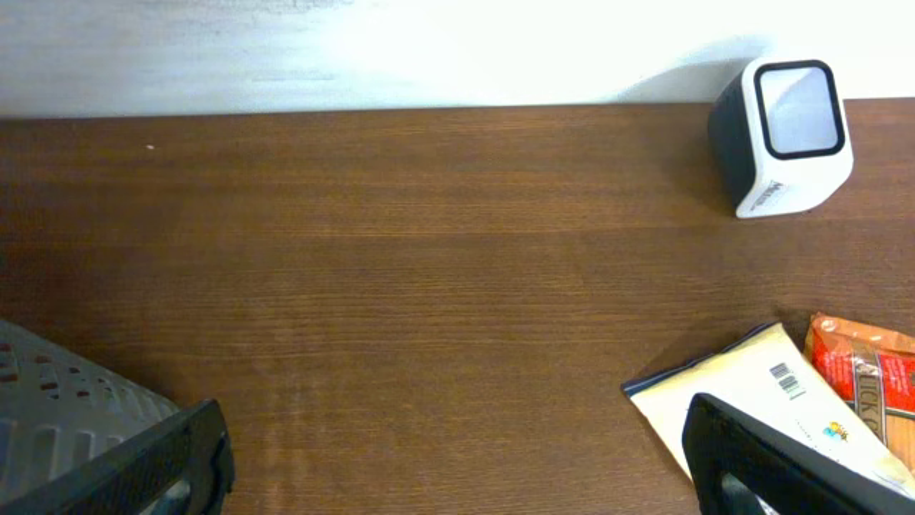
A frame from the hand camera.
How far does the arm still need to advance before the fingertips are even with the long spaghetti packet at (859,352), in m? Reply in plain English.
0.223 m more.
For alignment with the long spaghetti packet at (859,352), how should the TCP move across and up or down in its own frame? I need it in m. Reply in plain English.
The gripper should go 0.316 m to the right and 0.153 m down.
